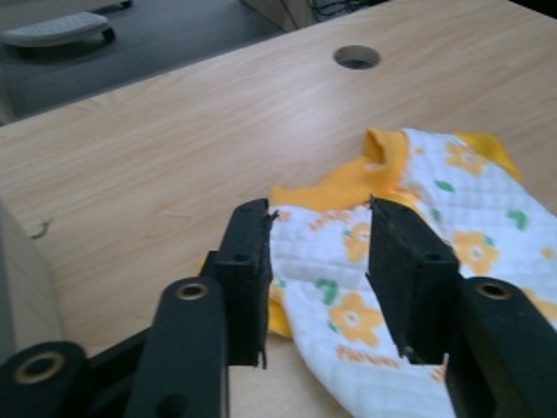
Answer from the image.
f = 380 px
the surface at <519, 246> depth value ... 23.5 cm.
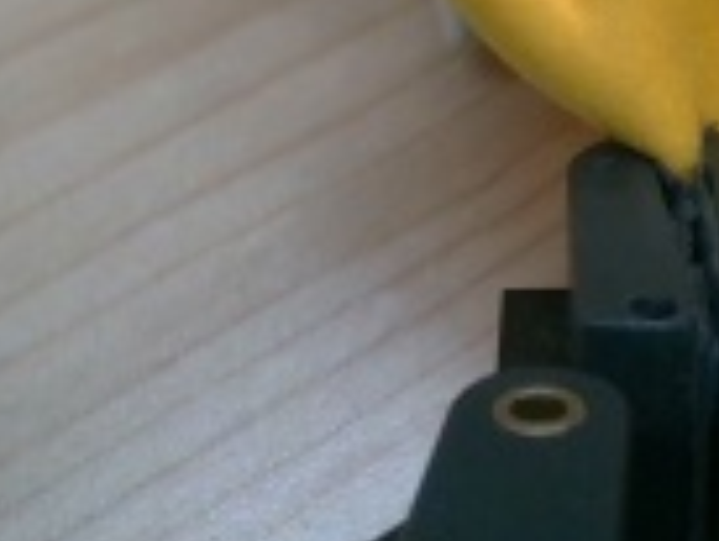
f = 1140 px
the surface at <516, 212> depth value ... 13.2 cm.
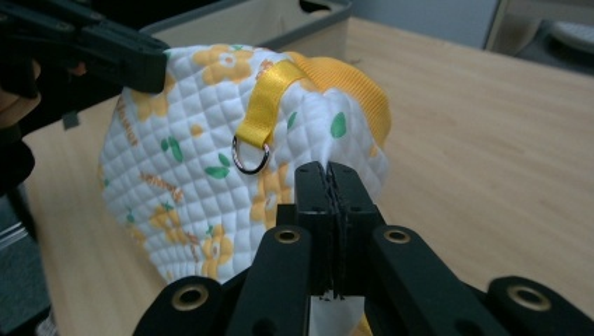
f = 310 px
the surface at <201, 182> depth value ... 16.8 cm.
